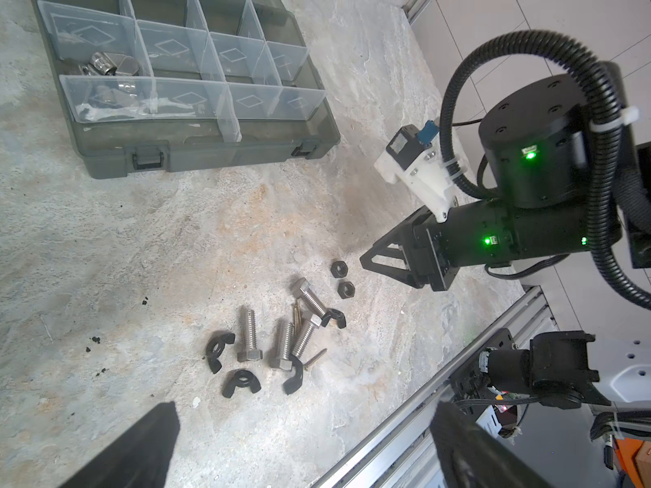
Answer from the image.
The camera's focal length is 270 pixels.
1. Looking at this photo, what's the depth of the surface at (x=604, y=382)?
Options: 70 centimetres | 19 centimetres | 10 centimetres | 36 centimetres
36 centimetres
2. Work out which of the surface at (x=280, y=49) and the surface at (x=463, y=342) is closer to the camera.
Options: the surface at (x=463, y=342) | the surface at (x=280, y=49)
the surface at (x=280, y=49)
3. So how far away from us is the surface at (x=235, y=177) in this picture?
Options: 149 centimetres | 71 centimetres | 34 centimetres | 16 centimetres
34 centimetres
